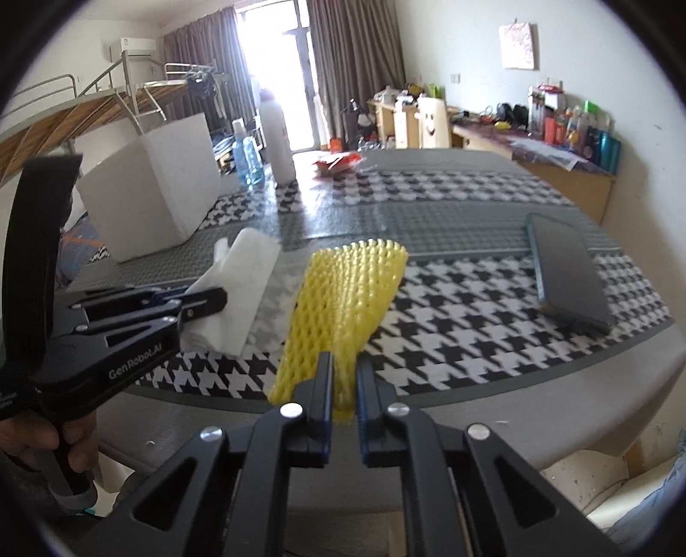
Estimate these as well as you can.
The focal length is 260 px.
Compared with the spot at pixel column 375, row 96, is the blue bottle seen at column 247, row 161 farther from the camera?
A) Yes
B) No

B

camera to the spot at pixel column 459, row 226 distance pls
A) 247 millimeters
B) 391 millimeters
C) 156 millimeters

A

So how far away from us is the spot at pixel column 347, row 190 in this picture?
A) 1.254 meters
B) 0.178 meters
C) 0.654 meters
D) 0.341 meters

D

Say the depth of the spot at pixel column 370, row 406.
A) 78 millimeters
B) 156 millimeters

A

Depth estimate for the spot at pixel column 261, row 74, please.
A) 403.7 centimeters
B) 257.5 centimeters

B

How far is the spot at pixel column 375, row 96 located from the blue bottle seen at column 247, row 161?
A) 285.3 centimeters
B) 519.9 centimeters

A

